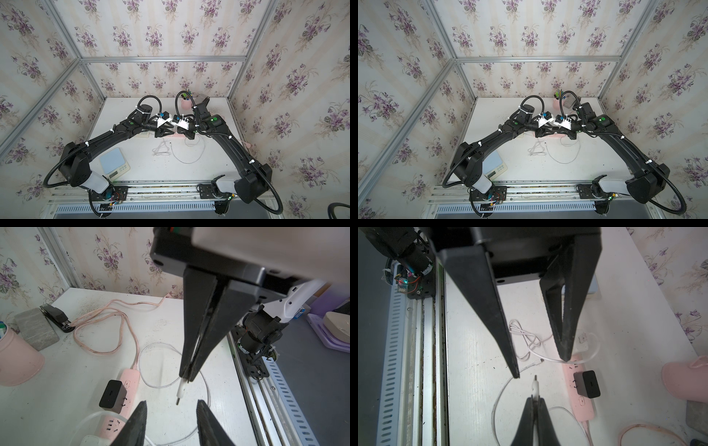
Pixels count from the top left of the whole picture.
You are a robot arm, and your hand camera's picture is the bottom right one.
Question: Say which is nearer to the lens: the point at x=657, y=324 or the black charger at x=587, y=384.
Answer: The black charger at x=587, y=384

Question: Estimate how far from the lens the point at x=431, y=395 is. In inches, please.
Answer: 11.5 inches

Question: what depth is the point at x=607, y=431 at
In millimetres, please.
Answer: 294 millimetres

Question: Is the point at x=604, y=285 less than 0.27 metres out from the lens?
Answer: No

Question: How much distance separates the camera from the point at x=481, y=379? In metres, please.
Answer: 0.309 metres

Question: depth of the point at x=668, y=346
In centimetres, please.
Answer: 36.7 centimetres

